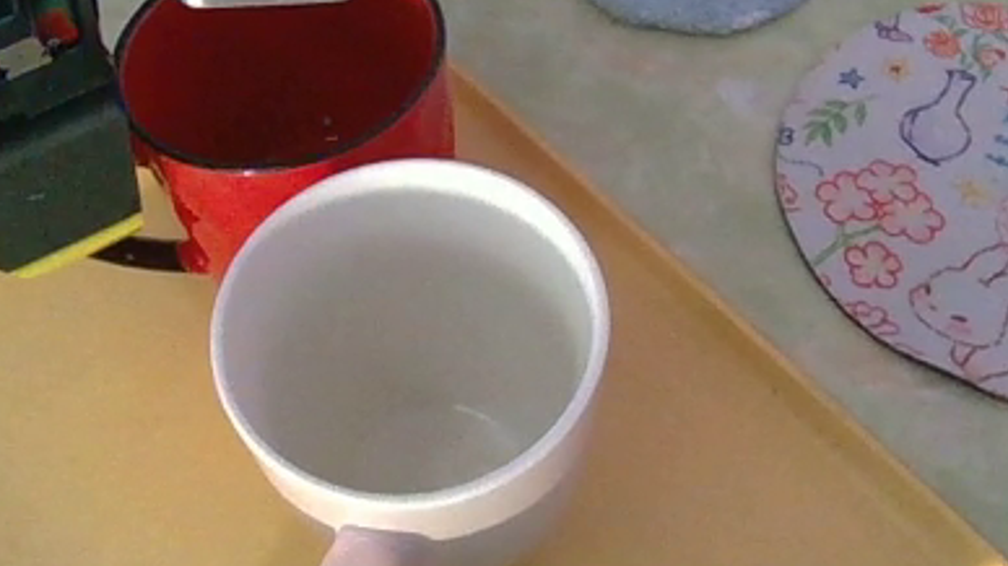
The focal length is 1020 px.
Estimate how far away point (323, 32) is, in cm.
30.2
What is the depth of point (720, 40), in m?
0.399
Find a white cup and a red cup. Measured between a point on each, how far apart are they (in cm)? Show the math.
White cup: at (411, 318), depth ≈ 26.5 cm
Red cup: at (255, 102), depth ≈ 31.7 cm
Difference across the image ≈ 8.6 cm
Depth difference = 31.7 - 26.5 = 5.2 cm
Distance = √(difference across the image² + depth difference²) = √(8.6² + 5.2²) = 10.0 cm
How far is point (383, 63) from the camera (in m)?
0.301
